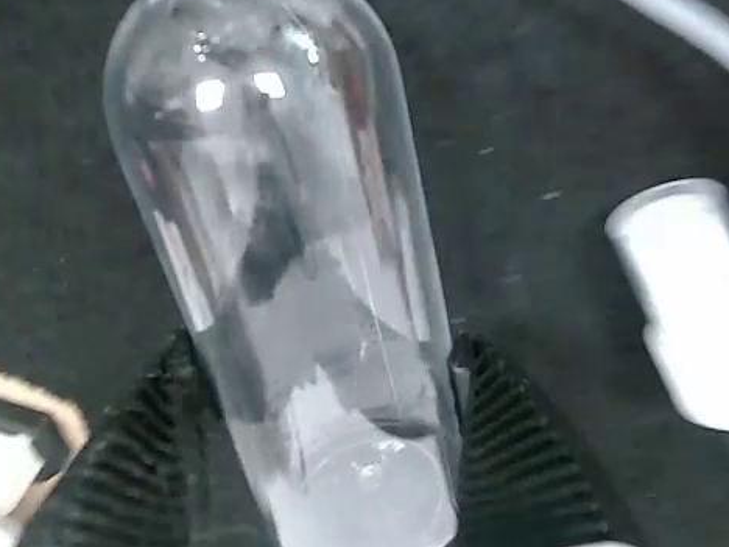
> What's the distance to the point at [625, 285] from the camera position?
13.7 centimeters
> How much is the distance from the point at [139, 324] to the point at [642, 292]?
10.4 centimeters
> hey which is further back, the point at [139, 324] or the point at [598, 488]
the point at [139, 324]
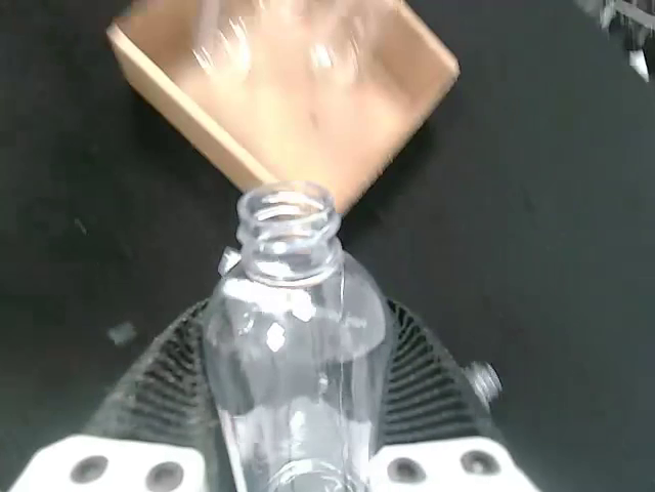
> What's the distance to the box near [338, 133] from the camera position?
33.5 centimeters
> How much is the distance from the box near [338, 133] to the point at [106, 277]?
18.2 centimeters
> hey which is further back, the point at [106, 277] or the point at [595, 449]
the point at [595, 449]
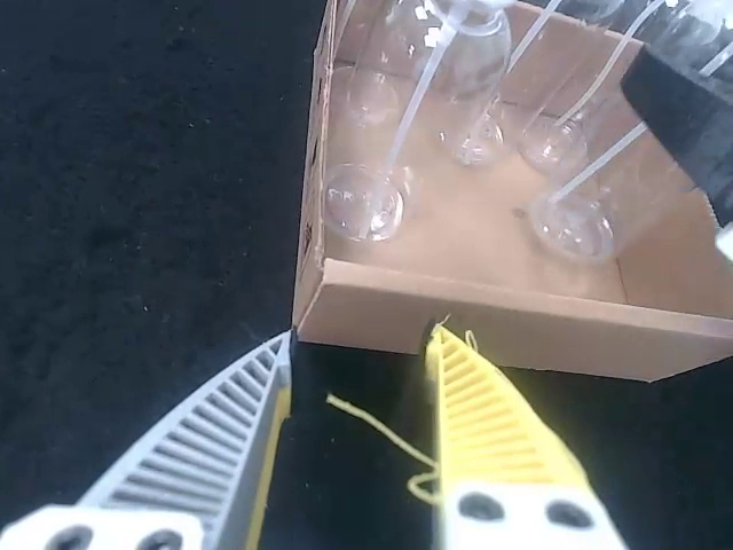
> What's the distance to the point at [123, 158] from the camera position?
20.1 centimeters
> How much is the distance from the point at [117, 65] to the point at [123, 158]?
5.0 centimeters
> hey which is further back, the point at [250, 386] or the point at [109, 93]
the point at [109, 93]
